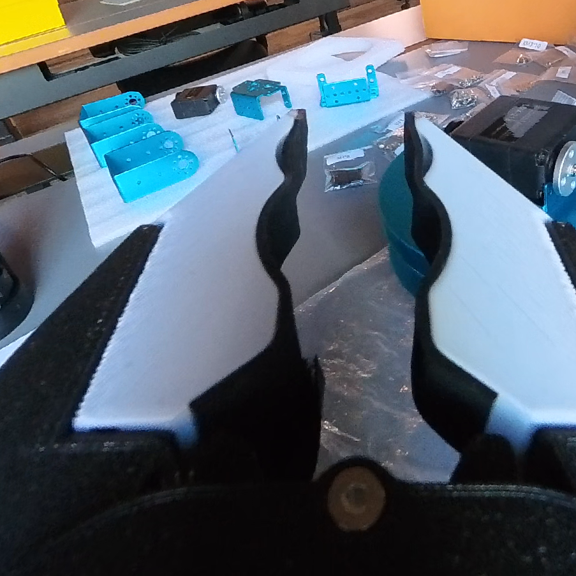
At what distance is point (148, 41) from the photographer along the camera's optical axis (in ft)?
4.191

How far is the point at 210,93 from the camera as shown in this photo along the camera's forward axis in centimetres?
52.7

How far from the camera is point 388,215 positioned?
0.657 feet

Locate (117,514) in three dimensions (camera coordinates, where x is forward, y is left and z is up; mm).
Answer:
(60, 16, -20)

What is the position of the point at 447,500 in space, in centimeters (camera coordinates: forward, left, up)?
(5.6, -1.7, -2.0)

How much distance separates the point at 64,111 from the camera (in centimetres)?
327.5

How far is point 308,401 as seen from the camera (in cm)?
24.0

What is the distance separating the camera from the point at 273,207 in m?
0.098

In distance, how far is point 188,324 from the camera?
80 mm

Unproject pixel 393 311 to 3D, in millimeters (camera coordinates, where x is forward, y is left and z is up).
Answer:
(265, -55, -9)

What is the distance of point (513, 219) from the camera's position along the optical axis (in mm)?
89

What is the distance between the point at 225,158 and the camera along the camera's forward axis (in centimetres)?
44.3
